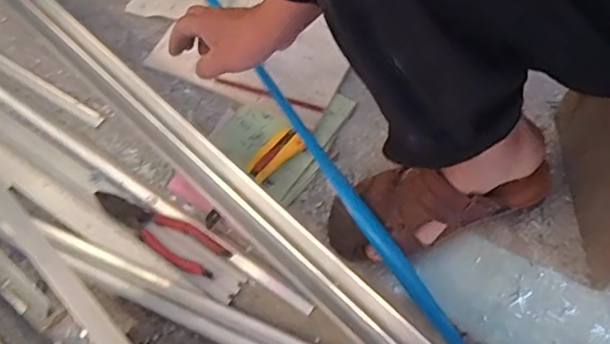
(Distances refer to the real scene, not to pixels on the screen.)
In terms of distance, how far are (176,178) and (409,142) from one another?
321 millimetres

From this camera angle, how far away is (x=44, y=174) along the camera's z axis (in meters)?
0.694

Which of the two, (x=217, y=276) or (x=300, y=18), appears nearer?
(x=300, y=18)

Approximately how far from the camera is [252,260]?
2.131ft

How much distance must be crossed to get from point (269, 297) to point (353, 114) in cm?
25.9

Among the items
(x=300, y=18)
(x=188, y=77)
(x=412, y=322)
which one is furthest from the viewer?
(x=188, y=77)

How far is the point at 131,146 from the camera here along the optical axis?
71.9cm

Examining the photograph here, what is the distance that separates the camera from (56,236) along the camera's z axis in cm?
67.0

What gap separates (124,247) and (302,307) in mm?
214

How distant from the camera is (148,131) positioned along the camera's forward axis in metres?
0.698

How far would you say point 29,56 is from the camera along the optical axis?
2.582ft

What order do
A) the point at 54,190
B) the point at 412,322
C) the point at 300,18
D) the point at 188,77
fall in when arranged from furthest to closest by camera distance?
the point at 188,77 → the point at 54,190 → the point at 412,322 → the point at 300,18

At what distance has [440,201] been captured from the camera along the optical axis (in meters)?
0.604

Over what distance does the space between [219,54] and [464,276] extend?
1.189 ft

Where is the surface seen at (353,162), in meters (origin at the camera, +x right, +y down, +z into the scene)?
(0.060, -0.012, 0.704)

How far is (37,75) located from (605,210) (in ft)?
2.347

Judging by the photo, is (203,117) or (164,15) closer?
(203,117)

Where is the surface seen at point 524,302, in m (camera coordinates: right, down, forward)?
(0.241, 0.143, 0.622)

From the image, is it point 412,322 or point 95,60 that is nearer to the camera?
point 412,322

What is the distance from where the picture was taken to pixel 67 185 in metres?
0.690

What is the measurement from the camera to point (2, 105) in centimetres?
74.7

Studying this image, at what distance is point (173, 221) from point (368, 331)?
0.257 metres

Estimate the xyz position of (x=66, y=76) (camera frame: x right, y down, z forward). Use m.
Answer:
(-0.325, -0.131, 0.774)
